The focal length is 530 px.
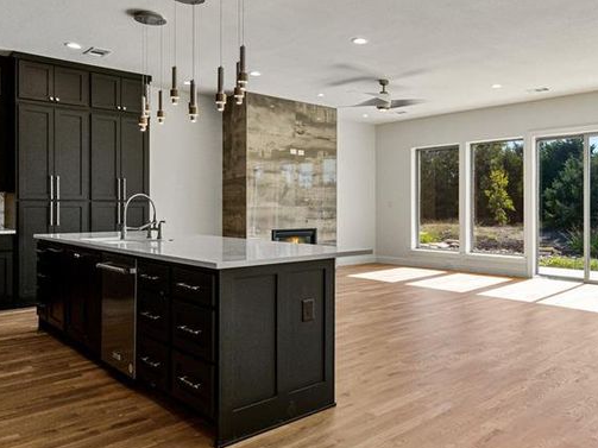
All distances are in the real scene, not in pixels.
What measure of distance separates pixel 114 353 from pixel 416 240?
7.56m

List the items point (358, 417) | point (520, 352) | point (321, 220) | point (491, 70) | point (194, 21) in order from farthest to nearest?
point (321, 220) > point (491, 70) > point (194, 21) > point (520, 352) > point (358, 417)

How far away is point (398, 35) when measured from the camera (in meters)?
5.17

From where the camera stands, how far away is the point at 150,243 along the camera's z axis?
4.12 m

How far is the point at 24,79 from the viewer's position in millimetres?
6578

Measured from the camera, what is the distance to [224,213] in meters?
9.13

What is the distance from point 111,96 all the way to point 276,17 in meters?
3.23

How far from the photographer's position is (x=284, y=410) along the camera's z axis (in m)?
3.00

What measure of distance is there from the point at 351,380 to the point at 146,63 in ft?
15.7

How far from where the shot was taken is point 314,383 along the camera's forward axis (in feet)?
10.3

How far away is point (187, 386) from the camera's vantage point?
9.99 feet

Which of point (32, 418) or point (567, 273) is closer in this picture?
point (32, 418)

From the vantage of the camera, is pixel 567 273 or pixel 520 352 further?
pixel 567 273

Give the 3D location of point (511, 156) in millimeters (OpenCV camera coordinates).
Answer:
(3739, -1187, 8754)

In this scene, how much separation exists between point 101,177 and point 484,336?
511cm

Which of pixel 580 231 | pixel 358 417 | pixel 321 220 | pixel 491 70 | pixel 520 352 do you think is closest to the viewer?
pixel 358 417

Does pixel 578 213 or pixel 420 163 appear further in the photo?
pixel 420 163

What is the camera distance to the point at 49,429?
3.11 m

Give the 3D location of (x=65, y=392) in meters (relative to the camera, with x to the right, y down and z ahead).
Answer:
(-1.48, 1.10, 3.69)

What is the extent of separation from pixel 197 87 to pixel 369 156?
4.25m

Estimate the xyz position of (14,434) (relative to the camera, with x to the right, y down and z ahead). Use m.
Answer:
(-1.48, 1.12, 3.07)

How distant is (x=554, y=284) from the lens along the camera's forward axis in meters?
7.60

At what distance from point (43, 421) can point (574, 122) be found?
7691 millimetres
